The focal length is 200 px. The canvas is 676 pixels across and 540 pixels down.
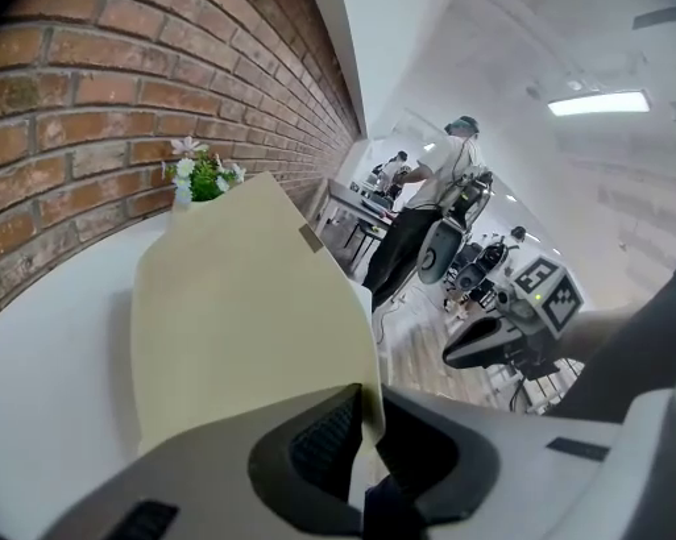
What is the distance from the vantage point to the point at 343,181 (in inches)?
115.34

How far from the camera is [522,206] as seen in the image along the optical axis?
2.688 meters

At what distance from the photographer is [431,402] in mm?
72

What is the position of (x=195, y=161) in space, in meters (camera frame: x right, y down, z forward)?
(-0.336, -0.259, 0.397)

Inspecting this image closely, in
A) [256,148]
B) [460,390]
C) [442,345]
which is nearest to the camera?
[256,148]

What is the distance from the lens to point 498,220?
311.7cm

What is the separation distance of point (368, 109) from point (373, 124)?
96.4cm

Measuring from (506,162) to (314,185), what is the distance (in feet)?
9.757

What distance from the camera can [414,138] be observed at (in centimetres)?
310.6

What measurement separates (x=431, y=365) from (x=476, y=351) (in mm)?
1795

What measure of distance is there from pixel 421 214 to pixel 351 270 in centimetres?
128.5

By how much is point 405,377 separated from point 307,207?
191.9 cm

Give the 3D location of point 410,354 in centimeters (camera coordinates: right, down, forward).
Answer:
(66.6, 78.7, 165.5)

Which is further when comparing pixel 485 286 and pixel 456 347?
pixel 485 286

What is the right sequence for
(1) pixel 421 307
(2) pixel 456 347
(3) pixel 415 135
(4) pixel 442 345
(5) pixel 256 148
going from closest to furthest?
(2) pixel 456 347, (5) pixel 256 148, (4) pixel 442 345, (1) pixel 421 307, (3) pixel 415 135

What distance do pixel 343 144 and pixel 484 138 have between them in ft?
7.062

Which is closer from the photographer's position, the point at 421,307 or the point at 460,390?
the point at 460,390

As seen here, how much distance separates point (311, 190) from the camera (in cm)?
192.1

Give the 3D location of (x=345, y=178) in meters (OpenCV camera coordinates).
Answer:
(0.102, -1.394, 2.908)

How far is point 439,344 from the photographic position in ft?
6.388

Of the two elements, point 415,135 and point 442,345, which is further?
point 415,135

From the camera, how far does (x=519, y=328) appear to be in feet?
0.584

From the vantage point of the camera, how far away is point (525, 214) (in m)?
2.718
